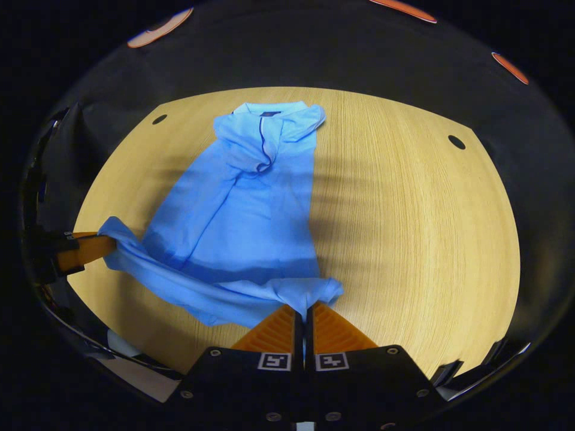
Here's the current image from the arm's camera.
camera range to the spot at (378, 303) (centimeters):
18.1
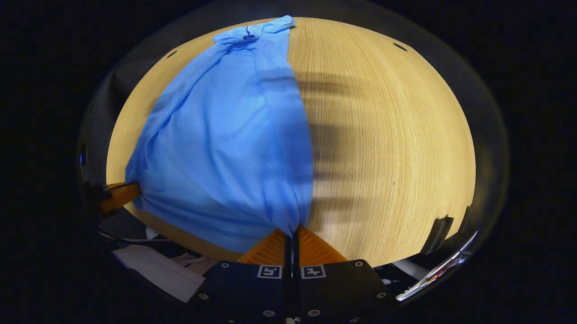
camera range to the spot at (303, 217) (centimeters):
12.9
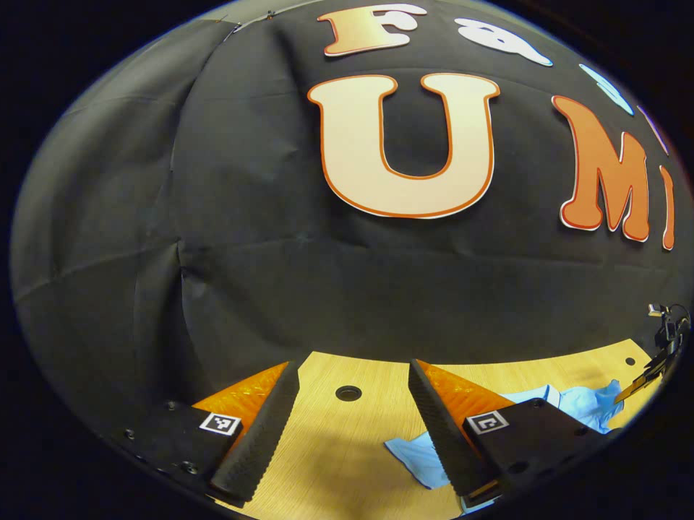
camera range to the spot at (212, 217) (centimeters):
40.3
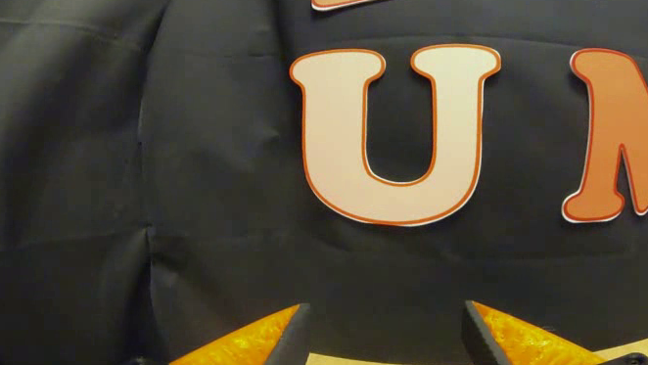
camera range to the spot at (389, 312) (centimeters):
52.8
